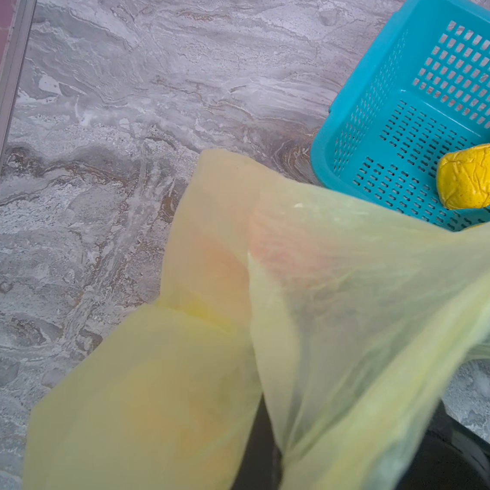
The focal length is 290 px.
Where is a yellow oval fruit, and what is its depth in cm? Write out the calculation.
Location: (474, 173)
Endpoints: (467, 149), (482, 207)
Span in pixels = √((482 - 467)² + (207 - 149)²) = 60 px
Actual span ≈ 6.0 cm
Depth = focal length × actual span / span in pixels = 290 × 6.0 / 60 = 29.0 cm
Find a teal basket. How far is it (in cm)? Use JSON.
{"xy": [454, 76], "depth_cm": 35.8}
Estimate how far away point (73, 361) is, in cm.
28.6
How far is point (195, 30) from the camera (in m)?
0.41
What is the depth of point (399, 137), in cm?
38.1
